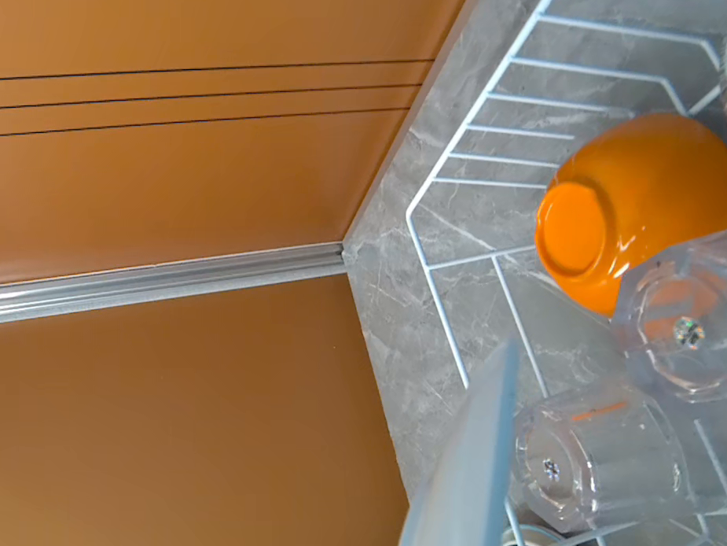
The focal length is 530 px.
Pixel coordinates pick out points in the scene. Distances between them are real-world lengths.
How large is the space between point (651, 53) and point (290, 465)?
2.177ft

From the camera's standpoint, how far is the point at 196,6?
18.56 inches

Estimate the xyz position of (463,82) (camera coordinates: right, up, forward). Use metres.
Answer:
(0.092, 0.175, 0.553)

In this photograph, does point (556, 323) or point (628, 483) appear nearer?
point (628, 483)

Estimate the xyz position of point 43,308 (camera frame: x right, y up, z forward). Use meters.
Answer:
(-0.513, -0.052, 0.772)

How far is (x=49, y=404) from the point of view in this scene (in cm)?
72.7

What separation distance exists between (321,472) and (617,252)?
2.044 feet

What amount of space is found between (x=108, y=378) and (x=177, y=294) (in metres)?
0.170

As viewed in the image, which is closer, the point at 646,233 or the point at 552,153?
the point at 646,233

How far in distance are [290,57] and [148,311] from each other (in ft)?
1.562

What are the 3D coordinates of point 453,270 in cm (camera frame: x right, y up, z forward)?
(9.2, 0.2, 60.4)

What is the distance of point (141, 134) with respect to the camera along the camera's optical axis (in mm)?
579

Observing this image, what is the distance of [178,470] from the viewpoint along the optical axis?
75.0cm

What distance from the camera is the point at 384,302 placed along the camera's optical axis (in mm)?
779

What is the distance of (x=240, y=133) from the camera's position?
2.084 feet

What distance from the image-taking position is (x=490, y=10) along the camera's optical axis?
1.663ft

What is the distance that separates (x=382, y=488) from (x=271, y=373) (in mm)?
244

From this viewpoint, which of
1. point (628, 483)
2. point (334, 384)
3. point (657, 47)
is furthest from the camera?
point (334, 384)

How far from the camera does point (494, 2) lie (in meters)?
0.500

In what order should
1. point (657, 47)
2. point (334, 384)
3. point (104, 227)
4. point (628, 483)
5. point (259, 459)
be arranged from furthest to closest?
point (334, 384)
point (259, 459)
point (104, 227)
point (657, 47)
point (628, 483)

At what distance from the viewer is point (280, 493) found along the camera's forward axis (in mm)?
783

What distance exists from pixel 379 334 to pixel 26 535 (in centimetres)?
56.8

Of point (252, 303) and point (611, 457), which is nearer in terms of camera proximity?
point (611, 457)
